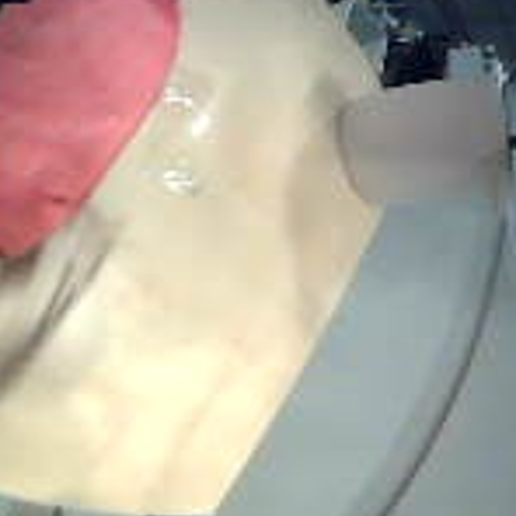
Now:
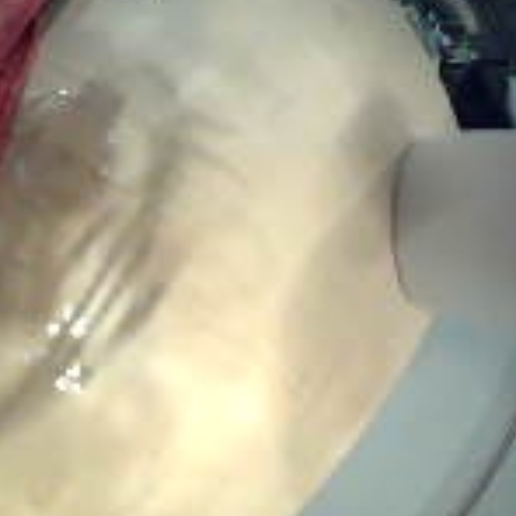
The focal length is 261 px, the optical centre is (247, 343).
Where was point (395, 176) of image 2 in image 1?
[338, 126]
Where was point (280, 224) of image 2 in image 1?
[279, 138]
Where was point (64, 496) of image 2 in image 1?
[165, 280]
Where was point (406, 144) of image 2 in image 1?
[344, 104]
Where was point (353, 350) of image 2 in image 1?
[327, 218]
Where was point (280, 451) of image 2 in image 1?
[292, 280]
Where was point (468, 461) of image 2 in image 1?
[444, 360]
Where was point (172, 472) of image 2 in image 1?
[231, 272]
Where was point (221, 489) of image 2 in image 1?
[258, 301]
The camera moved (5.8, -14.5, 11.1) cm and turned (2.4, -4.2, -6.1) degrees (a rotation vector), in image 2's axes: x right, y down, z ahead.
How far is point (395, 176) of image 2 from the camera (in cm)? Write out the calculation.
Match in image 1: (338, 126)
Lens distortion: too large to triangulate
Estimated depth ~ 16.4 cm
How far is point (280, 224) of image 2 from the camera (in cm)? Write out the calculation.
Match in image 1: (279, 138)
Lens distortion: too large to triangulate
Estimated depth ~ 13.3 cm
